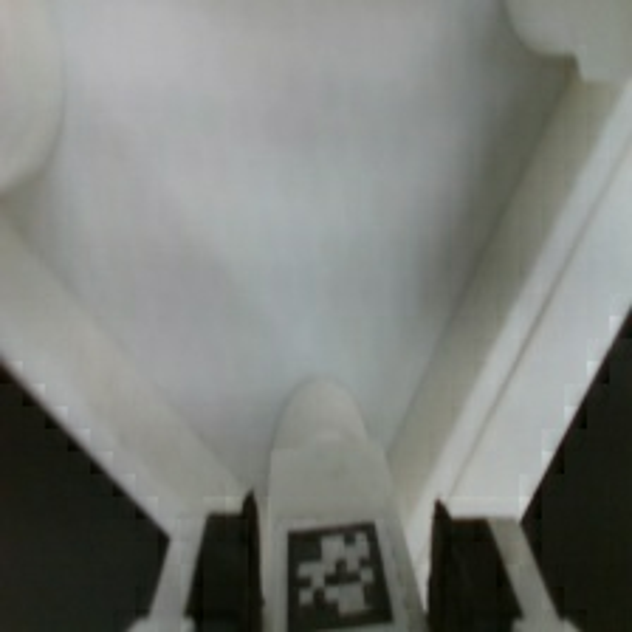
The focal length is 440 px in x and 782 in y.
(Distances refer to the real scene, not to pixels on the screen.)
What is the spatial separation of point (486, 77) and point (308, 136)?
56mm

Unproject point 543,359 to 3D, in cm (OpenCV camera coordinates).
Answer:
(6.3, 0.8, 12.6)

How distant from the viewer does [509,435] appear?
0.424 feet

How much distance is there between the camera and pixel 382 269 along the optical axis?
14.6 cm

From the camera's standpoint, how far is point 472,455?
5.10 inches

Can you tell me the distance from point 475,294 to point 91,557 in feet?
0.456

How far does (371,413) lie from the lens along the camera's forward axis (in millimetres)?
153

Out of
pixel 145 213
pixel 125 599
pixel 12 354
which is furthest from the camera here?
pixel 125 599

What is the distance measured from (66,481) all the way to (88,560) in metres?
0.018

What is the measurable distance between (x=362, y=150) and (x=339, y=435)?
50mm

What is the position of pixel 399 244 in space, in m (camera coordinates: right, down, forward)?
(0.026, -0.012, 0.145)

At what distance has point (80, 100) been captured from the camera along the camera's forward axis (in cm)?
13.1

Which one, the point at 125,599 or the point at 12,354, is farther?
the point at 125,599

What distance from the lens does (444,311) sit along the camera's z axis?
150mm

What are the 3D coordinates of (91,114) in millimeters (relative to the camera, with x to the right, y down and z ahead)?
(-67, -33, 132)

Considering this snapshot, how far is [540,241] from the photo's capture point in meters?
0.123

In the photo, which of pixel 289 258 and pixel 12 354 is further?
pixel 289 258

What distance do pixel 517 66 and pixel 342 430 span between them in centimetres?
8.4

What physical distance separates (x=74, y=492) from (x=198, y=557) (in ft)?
0.322

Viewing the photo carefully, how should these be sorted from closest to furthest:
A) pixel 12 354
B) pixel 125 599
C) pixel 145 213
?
pixel 12 354 < pixel 145 213 < pixel 125 599

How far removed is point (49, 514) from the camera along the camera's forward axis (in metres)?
0.152

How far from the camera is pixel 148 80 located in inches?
5.18

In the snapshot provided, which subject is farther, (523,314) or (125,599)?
(125,599)
